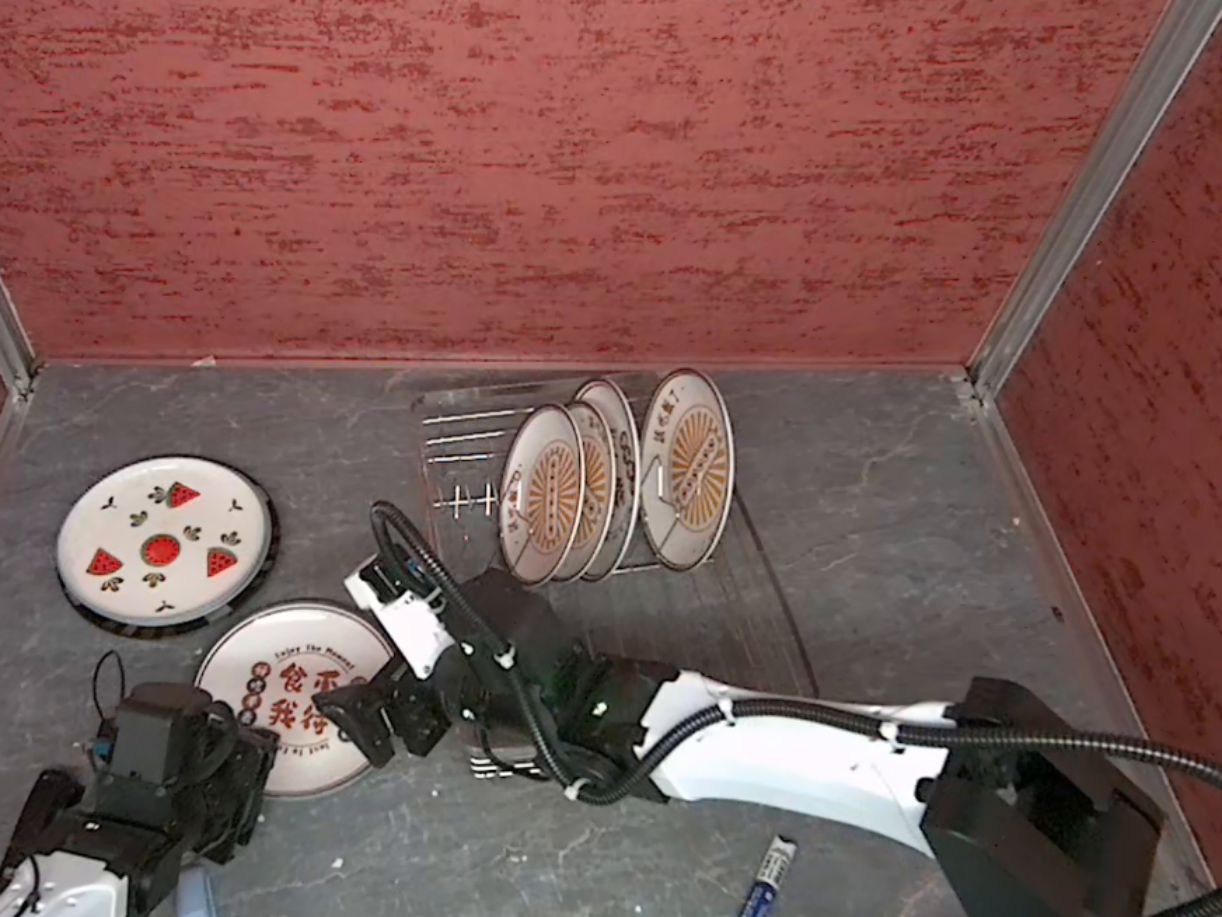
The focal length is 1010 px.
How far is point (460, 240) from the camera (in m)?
1.14
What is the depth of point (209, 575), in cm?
101.7
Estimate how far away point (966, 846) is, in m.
0.46
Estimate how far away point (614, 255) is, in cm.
115.3
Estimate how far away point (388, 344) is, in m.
1.26
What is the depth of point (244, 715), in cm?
94.3
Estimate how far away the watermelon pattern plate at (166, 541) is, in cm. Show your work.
Edge pixels: (56, 541), (275, 541)
True span ≈ 22.1 cm
Span in the image = 275 − 56 = 219 px
Depth = focal length × true span ÷ span in the image = 1010 × 22.1 ÷ 219 = 101.9 cm
